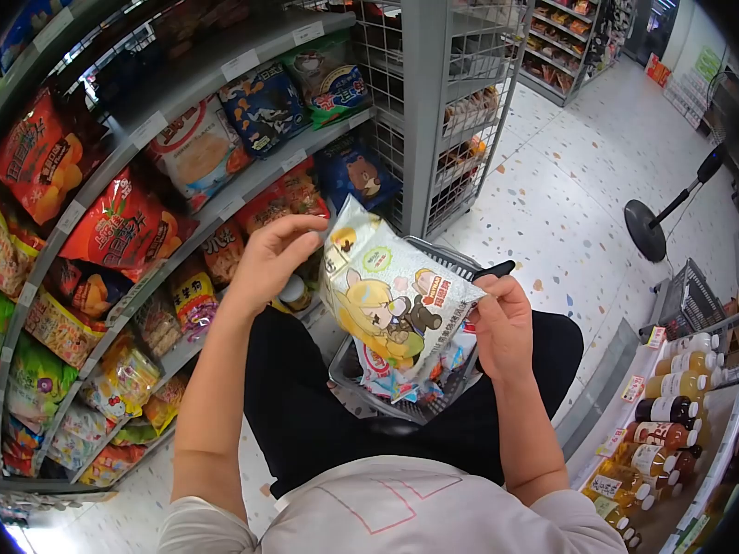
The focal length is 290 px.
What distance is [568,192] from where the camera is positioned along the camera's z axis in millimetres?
1171

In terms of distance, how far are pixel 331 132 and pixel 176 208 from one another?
1.100ft

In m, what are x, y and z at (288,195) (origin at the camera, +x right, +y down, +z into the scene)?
(-0.190, -0.193, 0.637)

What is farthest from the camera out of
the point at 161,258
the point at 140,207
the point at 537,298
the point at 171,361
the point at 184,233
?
the point at 537,298

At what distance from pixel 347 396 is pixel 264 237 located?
715mm

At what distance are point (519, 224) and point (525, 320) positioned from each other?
38.17 inches

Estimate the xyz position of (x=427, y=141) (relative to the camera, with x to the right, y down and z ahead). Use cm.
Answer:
(11.4, -26.5, 50.4)

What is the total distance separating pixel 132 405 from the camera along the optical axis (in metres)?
0.49

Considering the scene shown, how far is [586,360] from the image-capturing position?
880 mm

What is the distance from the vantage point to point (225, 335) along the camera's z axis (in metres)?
0.27

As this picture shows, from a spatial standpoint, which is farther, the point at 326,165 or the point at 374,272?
the point at 326,165

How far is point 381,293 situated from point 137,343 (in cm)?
65.6

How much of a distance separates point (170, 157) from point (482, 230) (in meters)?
1.07

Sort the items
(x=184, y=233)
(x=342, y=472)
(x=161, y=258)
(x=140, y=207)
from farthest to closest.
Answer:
(x=184, y=233)
(x=161, y=258)
(x=342, y=472)
(x=140, y=207)

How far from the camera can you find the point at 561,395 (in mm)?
400

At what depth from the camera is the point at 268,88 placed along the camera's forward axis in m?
0.40

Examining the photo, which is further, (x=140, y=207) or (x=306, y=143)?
(x=306, y=143)

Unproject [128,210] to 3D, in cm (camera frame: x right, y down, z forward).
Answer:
(-32.4, -9.0, 27.2)

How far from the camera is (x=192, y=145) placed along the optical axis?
0.37 metres

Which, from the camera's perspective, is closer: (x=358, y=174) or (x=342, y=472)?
(x=342, y=472)

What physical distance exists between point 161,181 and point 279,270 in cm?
38.6

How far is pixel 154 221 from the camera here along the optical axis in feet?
1.07

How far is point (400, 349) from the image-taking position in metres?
0.33
